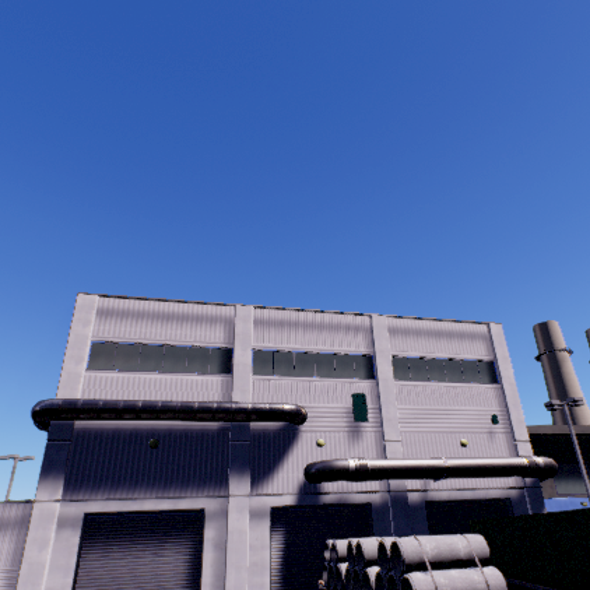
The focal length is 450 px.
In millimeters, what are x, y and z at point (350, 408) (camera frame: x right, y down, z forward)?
(3023, 6413, 23614)

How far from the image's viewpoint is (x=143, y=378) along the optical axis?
22414 millimetres

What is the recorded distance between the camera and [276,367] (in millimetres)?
24154

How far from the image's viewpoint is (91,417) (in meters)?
20.2

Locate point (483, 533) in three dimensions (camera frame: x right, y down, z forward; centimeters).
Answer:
(835, 1075, 1859)

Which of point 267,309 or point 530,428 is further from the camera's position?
point 530,428

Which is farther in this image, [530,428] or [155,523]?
[530,428]

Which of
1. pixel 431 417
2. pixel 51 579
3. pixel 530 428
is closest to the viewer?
pixel 51 579

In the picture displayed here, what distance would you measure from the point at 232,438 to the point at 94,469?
618cm

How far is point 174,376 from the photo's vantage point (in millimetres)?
22739

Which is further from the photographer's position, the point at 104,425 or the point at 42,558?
the point at 104,425

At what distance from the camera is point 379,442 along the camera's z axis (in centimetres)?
2298

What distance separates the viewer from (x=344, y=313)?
26.4 metres

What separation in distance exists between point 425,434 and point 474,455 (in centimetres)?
301

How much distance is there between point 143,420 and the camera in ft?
67.9

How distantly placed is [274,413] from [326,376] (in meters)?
4.11

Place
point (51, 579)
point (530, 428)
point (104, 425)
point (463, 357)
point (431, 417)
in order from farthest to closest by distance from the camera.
1. point (530, 428)
2. point (463, 357)
3. point (431, 417)
4. point (104, 425)
5. point (51, 579)

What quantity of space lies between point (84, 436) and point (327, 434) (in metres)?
11.5

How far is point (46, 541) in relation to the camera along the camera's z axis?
59.6ft

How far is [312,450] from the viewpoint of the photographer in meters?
22.1

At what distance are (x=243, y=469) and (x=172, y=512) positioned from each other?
363 centimetres

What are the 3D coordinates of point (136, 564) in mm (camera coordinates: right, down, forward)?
(-6759, 11714, 18690)

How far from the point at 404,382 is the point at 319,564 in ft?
34.2
